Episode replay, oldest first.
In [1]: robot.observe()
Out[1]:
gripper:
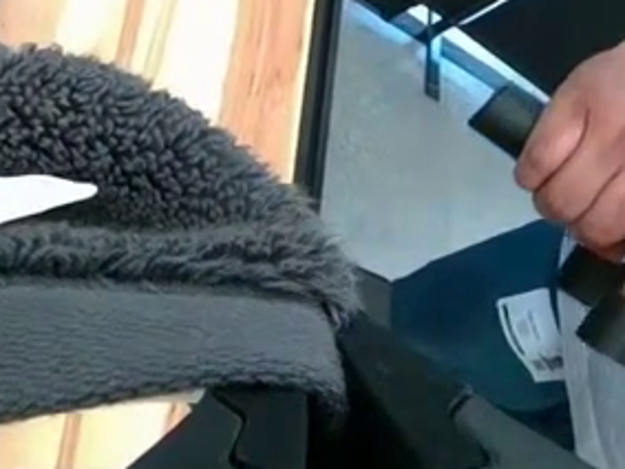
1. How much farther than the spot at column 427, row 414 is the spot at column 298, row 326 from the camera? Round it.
2 centimeters
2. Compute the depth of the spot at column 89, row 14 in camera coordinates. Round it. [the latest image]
33 centimeters
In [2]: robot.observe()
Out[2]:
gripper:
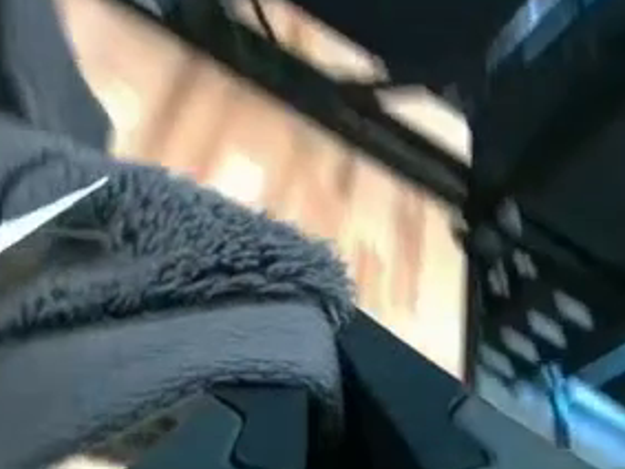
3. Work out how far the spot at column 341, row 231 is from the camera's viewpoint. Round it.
71 centimeters
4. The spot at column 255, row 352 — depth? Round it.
8 centimeters
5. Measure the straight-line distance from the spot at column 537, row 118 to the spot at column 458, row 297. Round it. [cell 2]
21 centimeters
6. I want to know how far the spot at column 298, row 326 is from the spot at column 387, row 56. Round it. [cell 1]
155 centimeters
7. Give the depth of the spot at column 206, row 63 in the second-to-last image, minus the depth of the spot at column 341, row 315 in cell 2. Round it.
27 centimeters
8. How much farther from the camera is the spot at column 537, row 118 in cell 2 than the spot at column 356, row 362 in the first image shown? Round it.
69 centimeters
